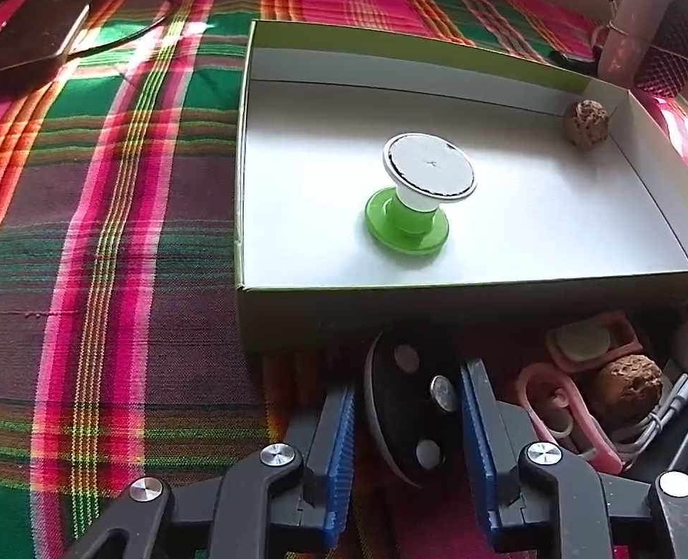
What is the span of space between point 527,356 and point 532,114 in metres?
0.175

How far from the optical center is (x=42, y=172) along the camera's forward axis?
0.155m

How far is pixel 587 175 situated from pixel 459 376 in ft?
0.569

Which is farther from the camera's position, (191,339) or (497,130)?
(497,130)

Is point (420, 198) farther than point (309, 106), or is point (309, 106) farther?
point (309, 106)

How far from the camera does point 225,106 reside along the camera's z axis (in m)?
0.192

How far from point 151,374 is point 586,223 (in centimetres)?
19.9

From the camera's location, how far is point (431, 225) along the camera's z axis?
160 millimetres

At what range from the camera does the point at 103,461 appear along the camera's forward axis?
4.10 inches

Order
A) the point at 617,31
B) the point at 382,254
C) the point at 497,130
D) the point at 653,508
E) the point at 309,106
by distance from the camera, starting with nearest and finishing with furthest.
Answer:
1. the point at 653,508
2. the point at 382,254
3. the point at 309,106
4. the point at 497,130
5. the point at 617,31

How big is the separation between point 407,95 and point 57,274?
0.615ft

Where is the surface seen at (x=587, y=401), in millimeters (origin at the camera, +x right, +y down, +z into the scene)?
(78, 41, 124)

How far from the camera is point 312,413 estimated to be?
9.6cm

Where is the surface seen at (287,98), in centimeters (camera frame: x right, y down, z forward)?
(-2.9, -8.6, 19.9)

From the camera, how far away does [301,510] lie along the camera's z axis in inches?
2.77

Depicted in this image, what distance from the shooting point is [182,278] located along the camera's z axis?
0.141 metres

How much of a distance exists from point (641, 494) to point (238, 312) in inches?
3.95

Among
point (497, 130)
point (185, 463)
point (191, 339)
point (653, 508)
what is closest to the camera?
point (653, 508)

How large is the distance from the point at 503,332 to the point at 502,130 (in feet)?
0.419

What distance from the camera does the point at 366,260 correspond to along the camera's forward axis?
155 mm

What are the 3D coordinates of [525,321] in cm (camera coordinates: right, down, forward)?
(6.3, 1.5, 14.4)

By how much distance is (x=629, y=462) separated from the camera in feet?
0.390
